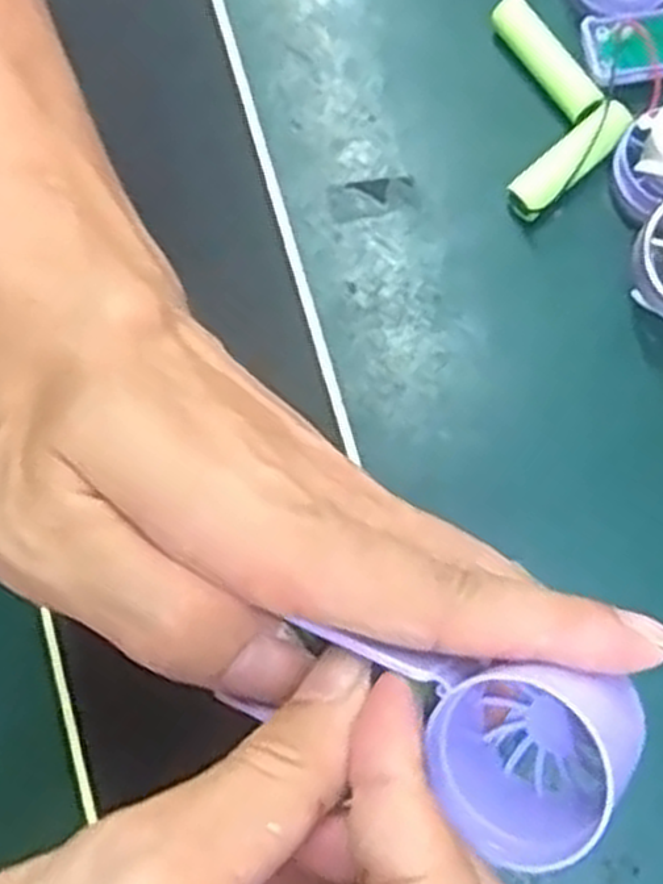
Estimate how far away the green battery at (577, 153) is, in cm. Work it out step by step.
Edges: (512, 210), (627, 108)
Real size ≈ 5.3 cm
Size in pixels = √((627 - 512)² + (210 - 108)²) = 154 px
Focal length ≈ 1050 px
Depth = focal length · real size / size in pixels = 1050 · 5.3 / 154 = 36.1 cm
